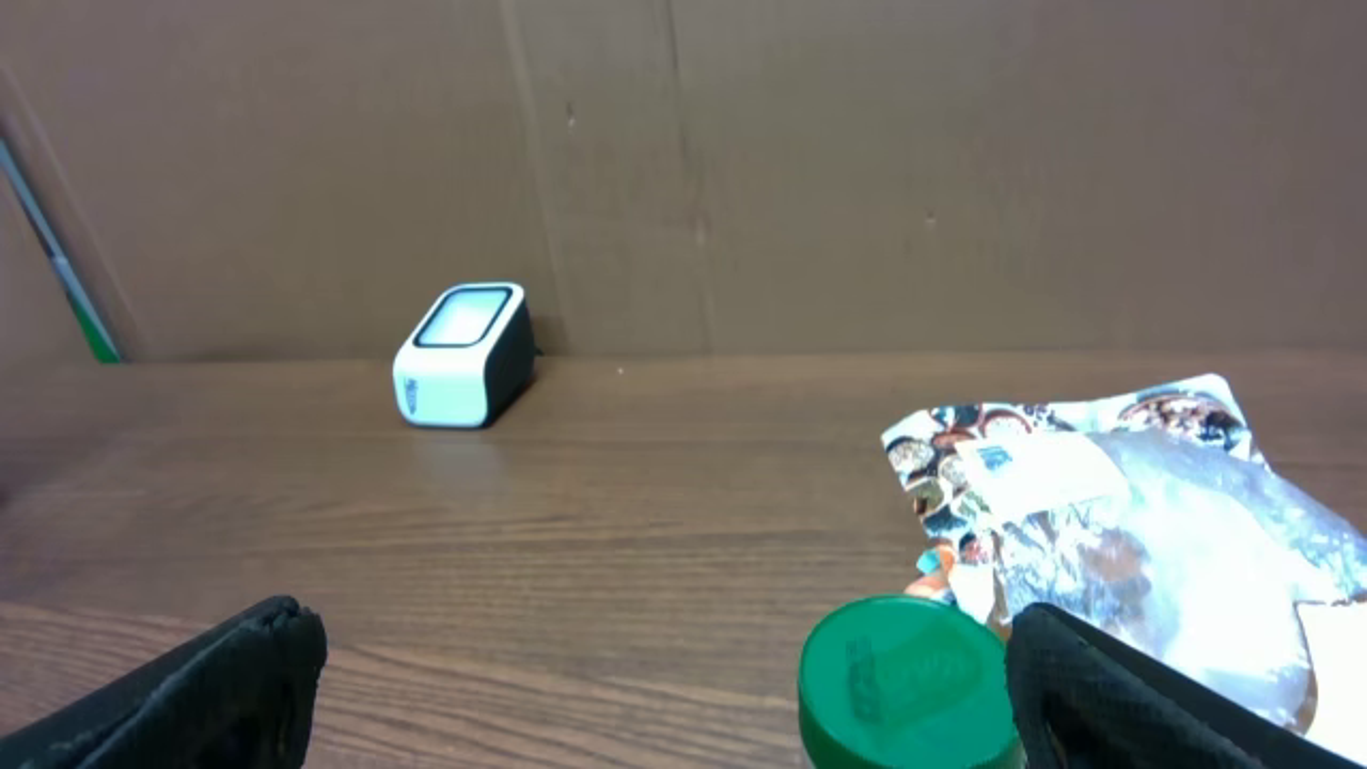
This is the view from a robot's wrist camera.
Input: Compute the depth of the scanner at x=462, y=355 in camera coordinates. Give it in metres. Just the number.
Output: 0.571
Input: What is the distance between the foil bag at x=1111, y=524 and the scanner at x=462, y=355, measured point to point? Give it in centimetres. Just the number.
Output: 47.1
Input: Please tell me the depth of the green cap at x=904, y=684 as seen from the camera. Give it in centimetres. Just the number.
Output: 20.4
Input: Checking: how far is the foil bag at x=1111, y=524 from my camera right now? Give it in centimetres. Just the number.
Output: 24.5
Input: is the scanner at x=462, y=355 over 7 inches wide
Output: No.
